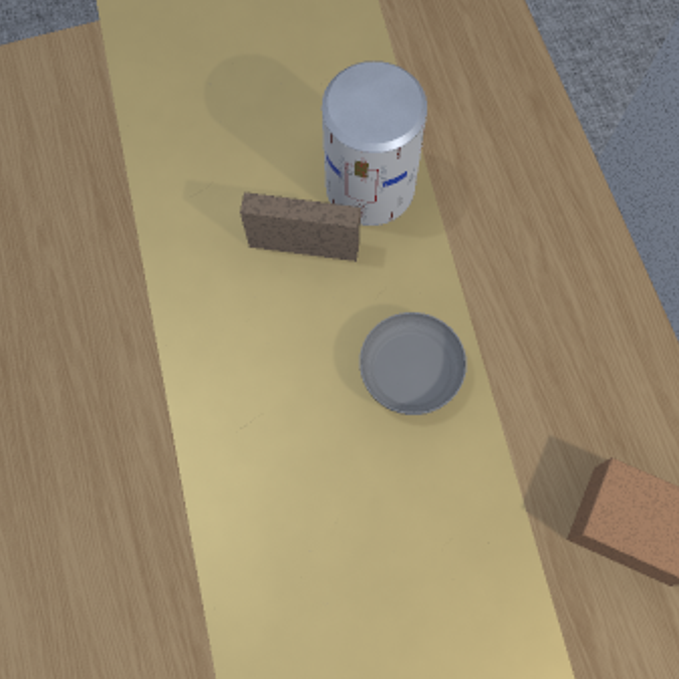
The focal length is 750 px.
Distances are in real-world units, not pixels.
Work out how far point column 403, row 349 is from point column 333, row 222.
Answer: 11.1 cm
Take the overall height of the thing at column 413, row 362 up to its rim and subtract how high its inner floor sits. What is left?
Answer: 1.6 cm
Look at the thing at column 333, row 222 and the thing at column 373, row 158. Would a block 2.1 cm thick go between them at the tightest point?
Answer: no
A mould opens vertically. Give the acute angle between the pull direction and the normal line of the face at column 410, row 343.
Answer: 3°
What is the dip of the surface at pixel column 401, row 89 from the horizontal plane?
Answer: 1°
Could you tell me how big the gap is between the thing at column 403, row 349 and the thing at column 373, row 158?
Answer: 8.6 cm
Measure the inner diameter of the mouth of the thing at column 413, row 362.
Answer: 7.9 cm
